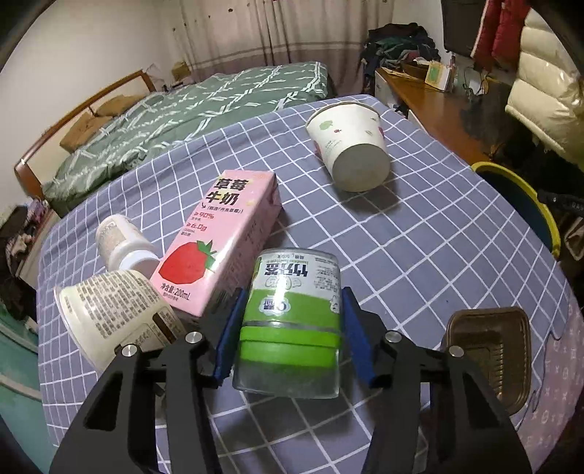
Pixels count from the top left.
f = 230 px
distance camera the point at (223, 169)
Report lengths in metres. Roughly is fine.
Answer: 0.25
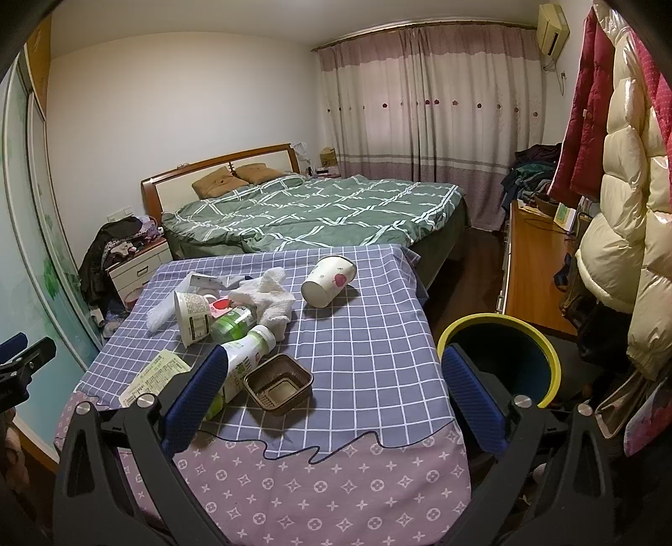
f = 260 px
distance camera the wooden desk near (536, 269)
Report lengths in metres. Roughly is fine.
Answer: 0.78
